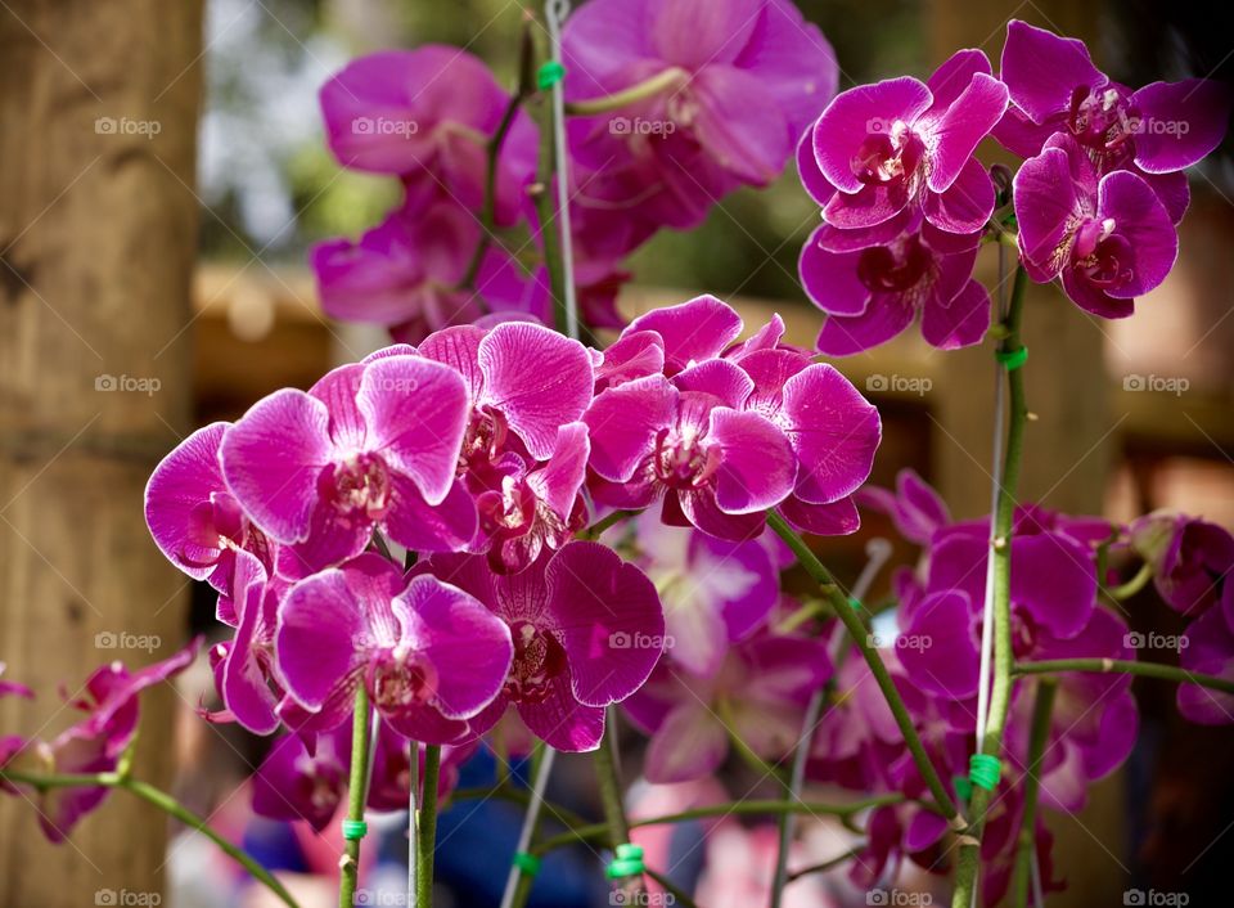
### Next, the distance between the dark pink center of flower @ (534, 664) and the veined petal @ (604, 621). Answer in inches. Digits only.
1.0

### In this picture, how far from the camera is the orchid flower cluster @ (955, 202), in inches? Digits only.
24.8

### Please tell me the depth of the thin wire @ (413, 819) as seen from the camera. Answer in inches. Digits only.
23.1

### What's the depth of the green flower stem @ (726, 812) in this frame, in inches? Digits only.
28.1

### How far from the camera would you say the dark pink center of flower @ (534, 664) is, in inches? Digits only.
23.0

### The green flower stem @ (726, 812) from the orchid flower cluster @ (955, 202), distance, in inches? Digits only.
9.7

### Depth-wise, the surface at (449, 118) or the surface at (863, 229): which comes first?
surface at (863, 229)

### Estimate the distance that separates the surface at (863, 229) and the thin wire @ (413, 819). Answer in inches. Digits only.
9.9

